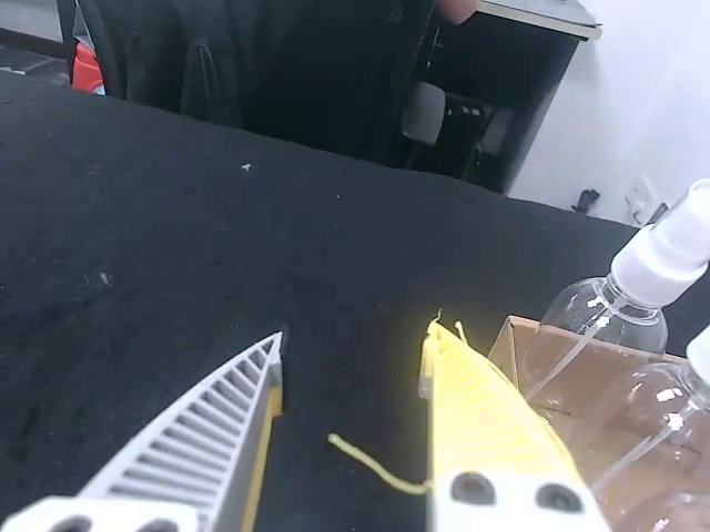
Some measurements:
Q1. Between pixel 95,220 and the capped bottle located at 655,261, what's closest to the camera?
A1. The capped bottle located at 655,261

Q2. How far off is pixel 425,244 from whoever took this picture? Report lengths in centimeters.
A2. 45.3 centimetres

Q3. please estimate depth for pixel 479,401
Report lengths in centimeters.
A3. 10.1 centimetres

